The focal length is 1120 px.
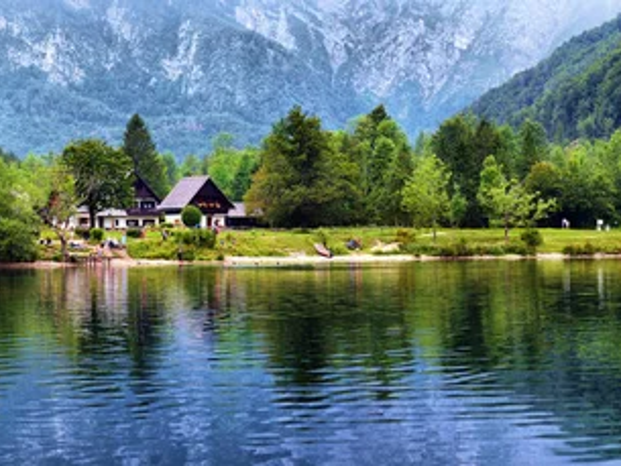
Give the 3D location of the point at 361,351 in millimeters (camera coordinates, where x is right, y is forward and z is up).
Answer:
(1936, 42581, -4483)

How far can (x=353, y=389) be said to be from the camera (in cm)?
3335

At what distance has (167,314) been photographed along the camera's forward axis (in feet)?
195

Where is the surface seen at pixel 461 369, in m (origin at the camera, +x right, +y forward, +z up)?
(5.00, 37.07, -4.53)

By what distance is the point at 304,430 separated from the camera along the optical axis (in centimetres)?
2730

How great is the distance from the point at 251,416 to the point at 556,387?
9.61 metres

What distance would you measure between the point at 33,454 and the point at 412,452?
8441 mm

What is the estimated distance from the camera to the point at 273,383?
3480 centimetres

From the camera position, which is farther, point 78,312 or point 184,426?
point 78,312

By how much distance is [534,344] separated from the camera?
4360 cm

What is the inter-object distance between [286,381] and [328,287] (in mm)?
44507

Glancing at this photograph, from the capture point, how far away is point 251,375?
120ft

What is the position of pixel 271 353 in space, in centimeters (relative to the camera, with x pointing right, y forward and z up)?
(-145, 4229, -451)

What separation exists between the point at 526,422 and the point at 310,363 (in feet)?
41.1

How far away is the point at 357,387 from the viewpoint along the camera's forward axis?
33720 millimetres

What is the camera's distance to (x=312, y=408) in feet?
99.6

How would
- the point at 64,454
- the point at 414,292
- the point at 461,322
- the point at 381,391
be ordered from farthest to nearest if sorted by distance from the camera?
the point at 414,292 > the point at 461,322 > the point at 381,391 > the point at 64,454

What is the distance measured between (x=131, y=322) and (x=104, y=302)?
571 inches

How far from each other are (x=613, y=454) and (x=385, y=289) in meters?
52.7

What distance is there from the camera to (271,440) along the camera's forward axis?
86.3 ft

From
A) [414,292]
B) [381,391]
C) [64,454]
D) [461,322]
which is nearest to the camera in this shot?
[64,454]

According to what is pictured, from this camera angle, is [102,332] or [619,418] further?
[102,332]

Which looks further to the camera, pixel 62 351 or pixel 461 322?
pixel 461 322
